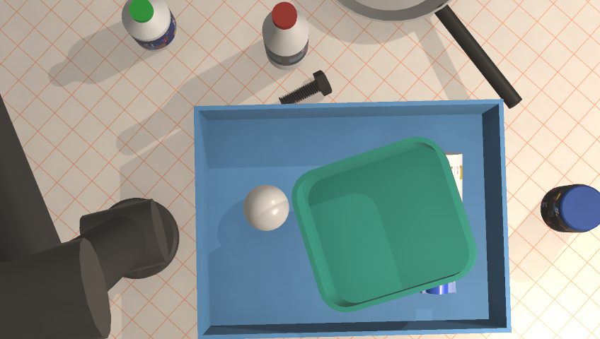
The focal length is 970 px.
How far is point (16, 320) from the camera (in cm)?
76.1
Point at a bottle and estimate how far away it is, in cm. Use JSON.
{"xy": [150, 23], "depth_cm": 127.1}
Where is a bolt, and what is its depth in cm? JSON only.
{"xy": [309, 89], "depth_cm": 135.6}
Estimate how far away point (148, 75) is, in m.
1.38
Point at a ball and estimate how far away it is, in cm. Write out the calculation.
Position in the image: (266, 207)
Edges: (266, 185), (266, 230)
Size in the image = 230 - 185 = 45 px
Physical size ~ 6.1 cm
Distance = focal length * physical size / size in the image = 970 * 6.1 / 45 = 131.5 cm
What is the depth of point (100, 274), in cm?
83.2
